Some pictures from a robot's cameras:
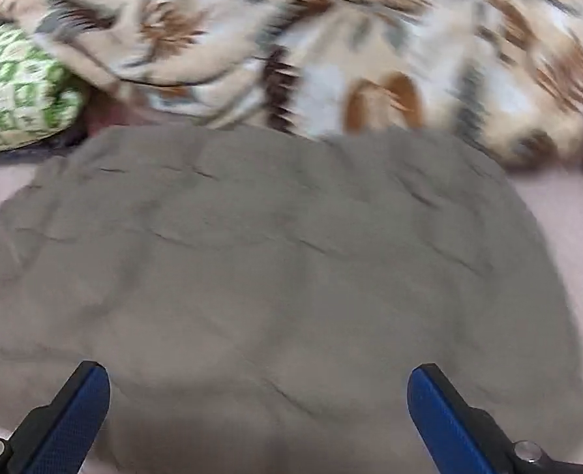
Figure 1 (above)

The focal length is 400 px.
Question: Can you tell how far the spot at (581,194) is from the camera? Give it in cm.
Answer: 51.0cm

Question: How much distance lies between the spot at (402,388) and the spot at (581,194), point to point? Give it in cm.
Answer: 53.5cm

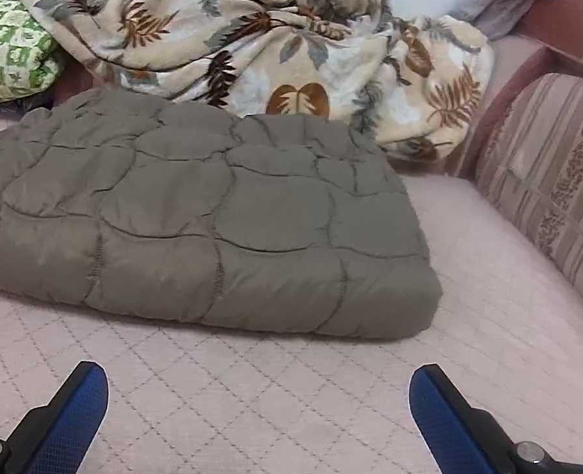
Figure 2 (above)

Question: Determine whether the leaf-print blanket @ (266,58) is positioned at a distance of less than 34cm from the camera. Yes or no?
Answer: no

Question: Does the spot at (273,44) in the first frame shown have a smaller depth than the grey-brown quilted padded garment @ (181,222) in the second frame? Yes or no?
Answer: no

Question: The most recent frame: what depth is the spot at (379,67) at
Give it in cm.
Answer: 70.1cm

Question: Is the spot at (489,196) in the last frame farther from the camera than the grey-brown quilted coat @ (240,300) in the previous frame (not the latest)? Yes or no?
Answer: yes

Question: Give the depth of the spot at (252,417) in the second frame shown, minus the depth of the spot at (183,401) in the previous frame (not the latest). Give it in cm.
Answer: 8.9cm

